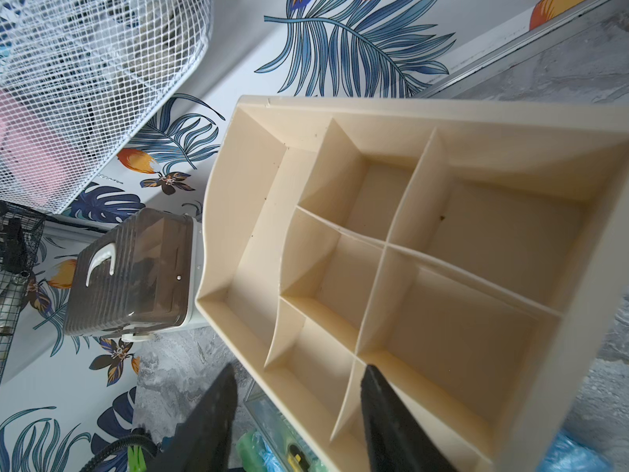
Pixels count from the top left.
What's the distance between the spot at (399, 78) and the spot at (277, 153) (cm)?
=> 32.7
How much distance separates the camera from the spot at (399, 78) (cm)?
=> 43.3
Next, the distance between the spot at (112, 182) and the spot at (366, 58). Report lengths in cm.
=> 58.2
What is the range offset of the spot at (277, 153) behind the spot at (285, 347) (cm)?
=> 4.3
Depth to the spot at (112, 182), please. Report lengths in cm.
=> 57.6
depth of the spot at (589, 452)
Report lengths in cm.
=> 22.7
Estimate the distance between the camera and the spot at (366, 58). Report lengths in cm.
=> 39.5
